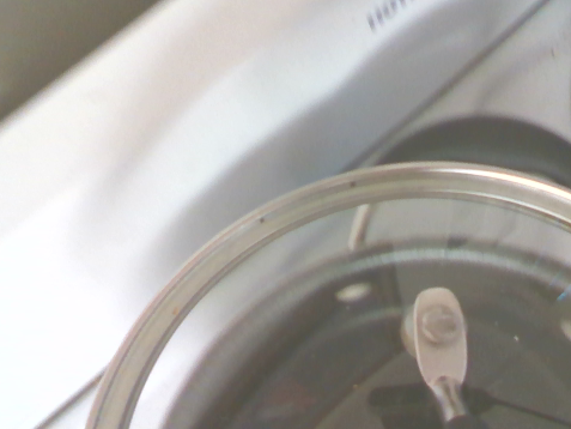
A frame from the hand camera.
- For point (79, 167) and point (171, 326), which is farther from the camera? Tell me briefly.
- Point (79, 167) sits farther back.
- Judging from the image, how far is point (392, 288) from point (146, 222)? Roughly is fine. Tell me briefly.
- The distance is about 0.09 m.
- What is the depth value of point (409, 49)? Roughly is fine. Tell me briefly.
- That's 0.27 m.
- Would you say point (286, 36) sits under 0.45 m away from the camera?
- Yes
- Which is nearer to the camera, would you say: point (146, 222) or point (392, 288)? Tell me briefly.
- Point (392, 288), I think.
